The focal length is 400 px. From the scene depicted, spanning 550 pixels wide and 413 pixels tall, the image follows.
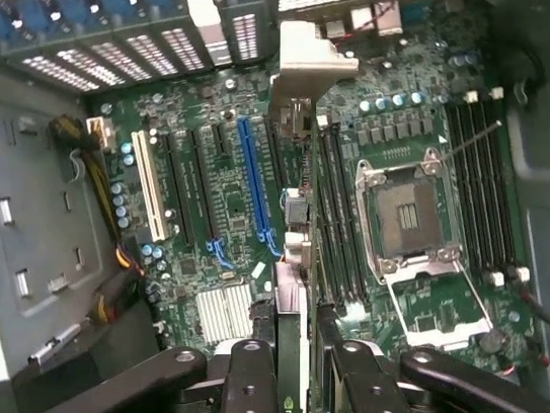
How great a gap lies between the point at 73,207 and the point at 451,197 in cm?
28.6

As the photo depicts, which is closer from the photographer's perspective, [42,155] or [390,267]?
[42,155]

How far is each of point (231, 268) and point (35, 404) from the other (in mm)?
160

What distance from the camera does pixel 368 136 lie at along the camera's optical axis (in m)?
0.316

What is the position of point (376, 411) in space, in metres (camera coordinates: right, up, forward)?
(0.019, -0.039, 0.077)

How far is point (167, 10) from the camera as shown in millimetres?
204

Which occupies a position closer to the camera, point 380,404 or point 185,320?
point 380,404

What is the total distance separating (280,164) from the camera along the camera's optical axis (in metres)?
0.316

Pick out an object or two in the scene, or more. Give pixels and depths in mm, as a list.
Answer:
- gpu (291, 299): 140 mm

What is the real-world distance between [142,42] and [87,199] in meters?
0.127

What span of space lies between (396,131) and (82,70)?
0.757 ft

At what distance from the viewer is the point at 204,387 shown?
3.75 inches

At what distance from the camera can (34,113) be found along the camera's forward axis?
0.242m

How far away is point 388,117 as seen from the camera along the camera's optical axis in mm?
316

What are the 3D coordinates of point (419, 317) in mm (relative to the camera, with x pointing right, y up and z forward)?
(119, -91, 330)

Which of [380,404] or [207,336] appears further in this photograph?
[207,336]

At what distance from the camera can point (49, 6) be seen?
0.194 metres

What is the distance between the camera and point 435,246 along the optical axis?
0.323 metres
